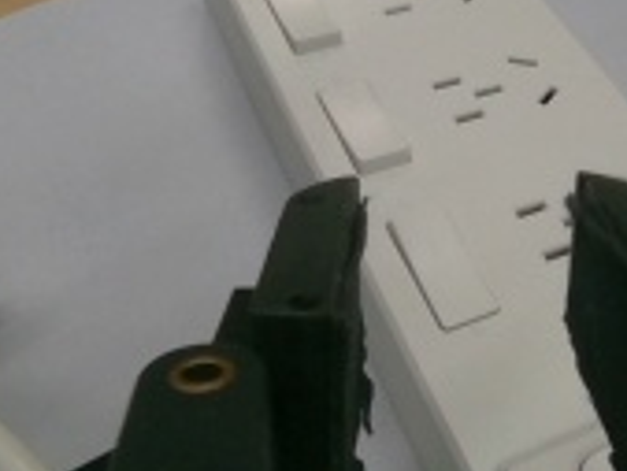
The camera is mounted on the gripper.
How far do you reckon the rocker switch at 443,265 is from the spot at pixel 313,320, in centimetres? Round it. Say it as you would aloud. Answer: ten centimetres
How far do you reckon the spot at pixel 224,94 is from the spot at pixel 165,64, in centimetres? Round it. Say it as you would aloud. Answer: two centimetres
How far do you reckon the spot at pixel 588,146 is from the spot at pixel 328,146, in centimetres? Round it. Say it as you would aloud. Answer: six centimetres
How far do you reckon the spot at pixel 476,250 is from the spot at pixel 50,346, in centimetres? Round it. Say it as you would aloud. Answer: ten centimetres
